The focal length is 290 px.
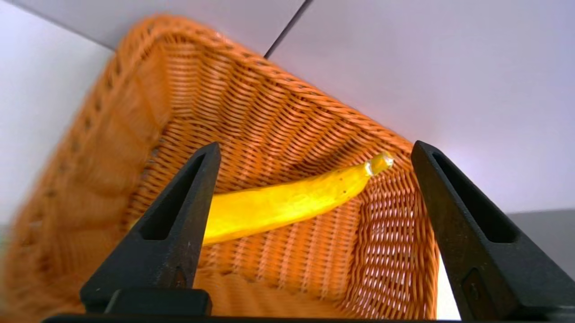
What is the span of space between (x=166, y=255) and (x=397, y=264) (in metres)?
0.26

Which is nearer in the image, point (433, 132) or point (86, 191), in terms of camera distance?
point (86, 191)

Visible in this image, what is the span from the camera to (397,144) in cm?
26.3

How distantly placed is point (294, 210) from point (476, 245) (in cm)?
18.4

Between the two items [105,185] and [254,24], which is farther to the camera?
[254,24]

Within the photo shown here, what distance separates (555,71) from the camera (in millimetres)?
200

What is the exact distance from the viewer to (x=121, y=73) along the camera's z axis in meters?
0.17

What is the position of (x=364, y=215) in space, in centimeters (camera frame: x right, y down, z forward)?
(8.3, 5.7, 32.1)

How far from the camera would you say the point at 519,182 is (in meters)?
0.35

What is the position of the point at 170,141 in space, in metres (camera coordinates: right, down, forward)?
(-0.101, -0.019, 0.246)

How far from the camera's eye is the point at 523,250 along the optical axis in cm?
7.0

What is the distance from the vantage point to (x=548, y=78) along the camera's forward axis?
20.6 centimetres

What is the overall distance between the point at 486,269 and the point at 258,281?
21.4cm

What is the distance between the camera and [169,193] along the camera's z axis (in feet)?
0.28

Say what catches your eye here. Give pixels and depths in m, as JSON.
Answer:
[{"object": "banana", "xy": [287, 203], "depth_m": 0.250}]

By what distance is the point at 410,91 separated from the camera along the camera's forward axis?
245 mm

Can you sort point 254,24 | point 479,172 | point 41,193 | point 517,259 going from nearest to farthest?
1. point 517,259
2. point 41,193
3. point 254,24
4. point 479,172

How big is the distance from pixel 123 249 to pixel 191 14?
19.2 cm
